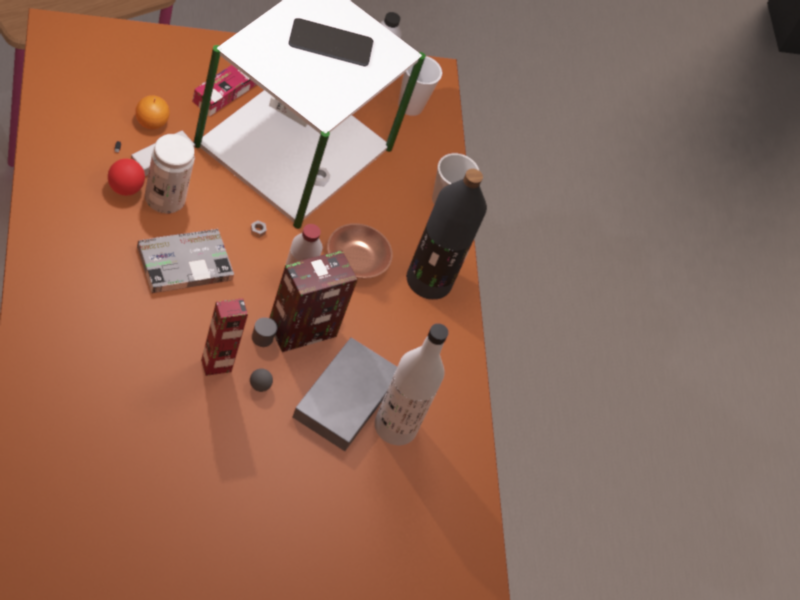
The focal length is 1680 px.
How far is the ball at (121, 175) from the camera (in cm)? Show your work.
Actual size: about 6.5 cm
Edges: (108, 171), (143, 182)
Size in the image = sqrt((143 - 108)^2 + (182 - 171)^2) = 37 px
Distance = focal length * actual size / size in the image = 1680 * 6.5 / 37 = 295.1 cm
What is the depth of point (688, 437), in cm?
416.8
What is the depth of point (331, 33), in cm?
298.0
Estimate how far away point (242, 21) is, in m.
4.608
